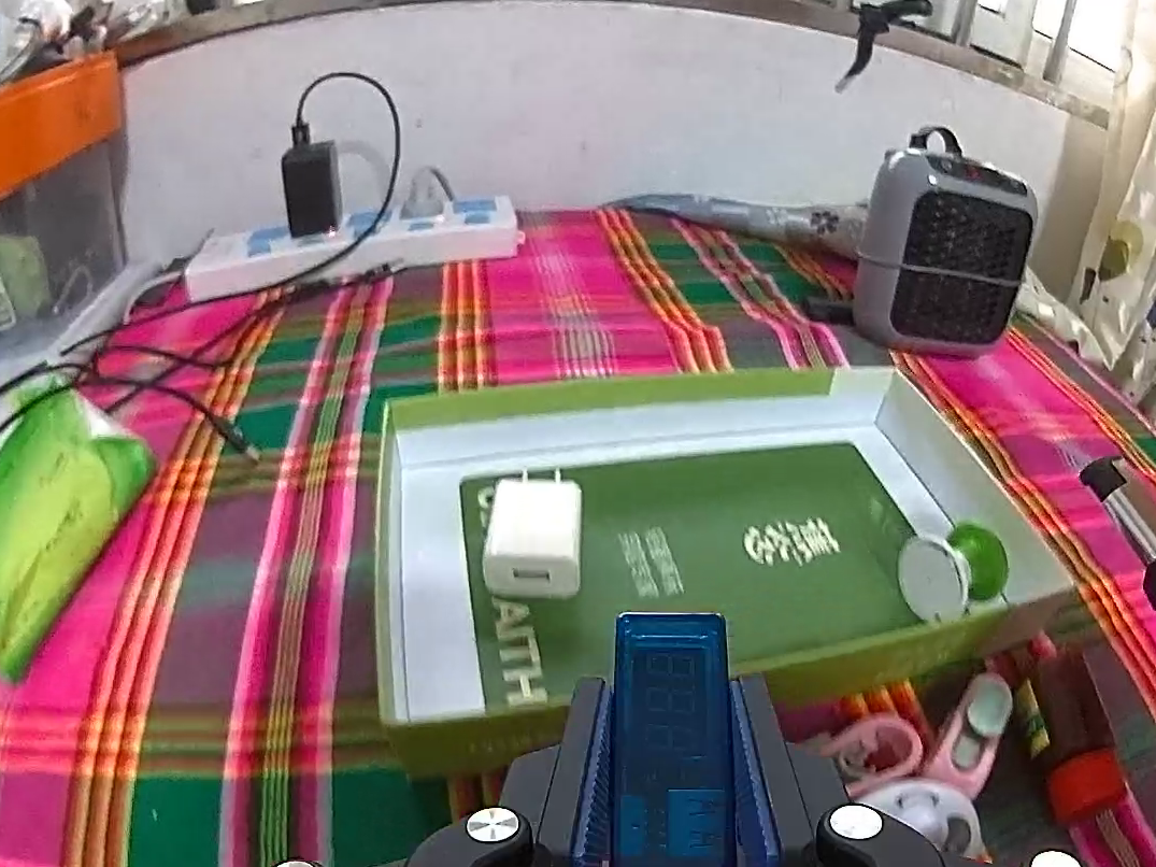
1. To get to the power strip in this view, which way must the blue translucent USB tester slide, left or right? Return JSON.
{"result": "left"}
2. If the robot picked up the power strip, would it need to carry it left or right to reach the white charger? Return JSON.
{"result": "right"}
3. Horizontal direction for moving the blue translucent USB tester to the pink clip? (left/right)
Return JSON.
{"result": "right"}
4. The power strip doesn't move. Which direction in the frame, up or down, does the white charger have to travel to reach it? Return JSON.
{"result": "up"}
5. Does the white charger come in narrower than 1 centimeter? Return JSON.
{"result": false}
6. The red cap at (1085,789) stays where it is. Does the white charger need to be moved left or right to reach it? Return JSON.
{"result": "right"}
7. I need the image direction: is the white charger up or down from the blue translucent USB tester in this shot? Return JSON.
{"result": "up"}
